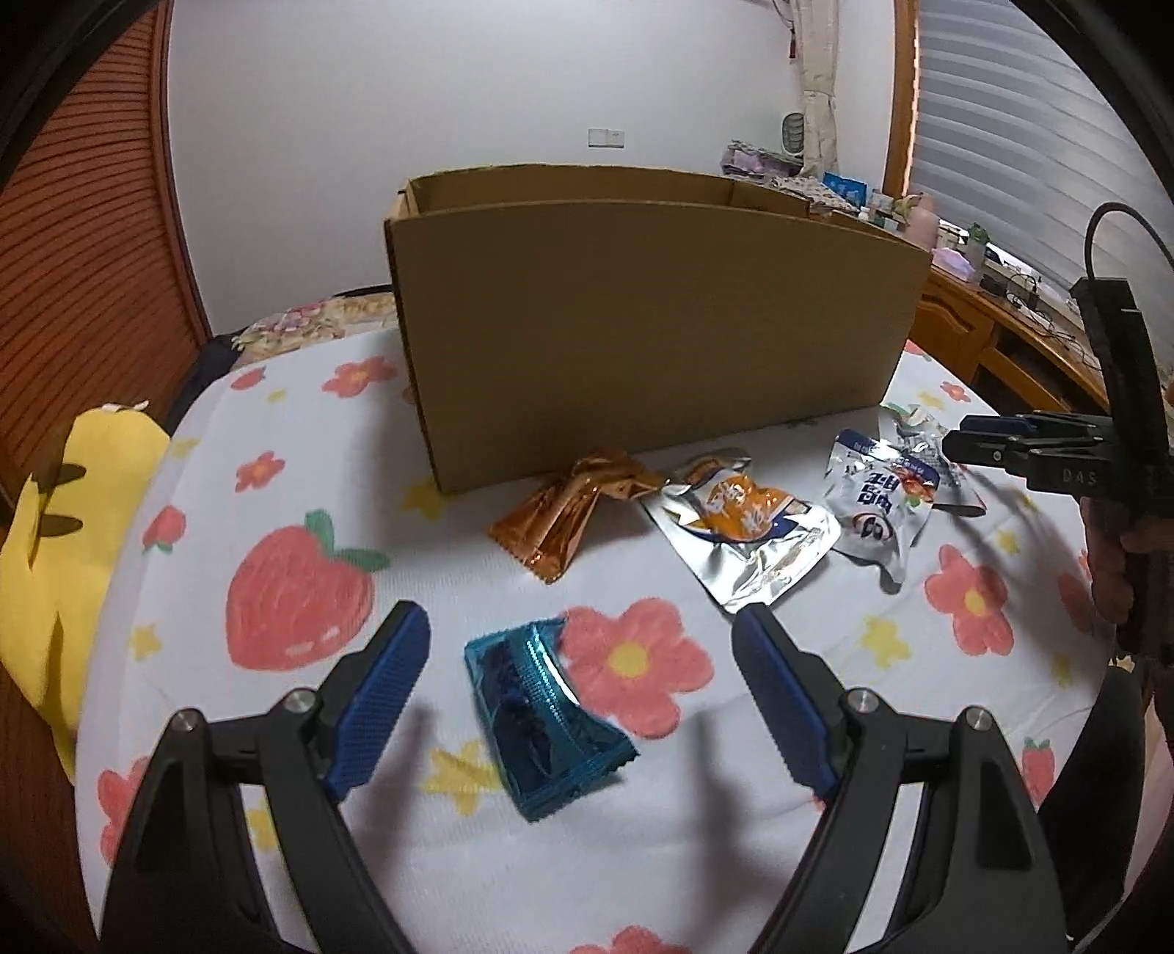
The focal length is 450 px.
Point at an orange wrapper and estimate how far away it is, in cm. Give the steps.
Pixel: (573, 511)
Opposite edges: (517, 559), (630, 457)
Size in pixels = √((630 - 517)² + (559 - 457)²) = 152 px
Physical size ≈ 6.3 cm
Distance = focal length × physical size / size in pixels = 450 × 6.3 / 152 = 18.7 cm
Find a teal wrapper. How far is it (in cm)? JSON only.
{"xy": [540, 716], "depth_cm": 11.4}
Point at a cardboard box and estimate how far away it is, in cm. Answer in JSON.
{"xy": [646, 331], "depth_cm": 17.1}
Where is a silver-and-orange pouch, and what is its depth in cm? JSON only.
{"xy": [749, 536], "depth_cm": 17.4}
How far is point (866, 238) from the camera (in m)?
0.17
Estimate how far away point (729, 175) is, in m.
1.75
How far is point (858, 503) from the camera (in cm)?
18.1
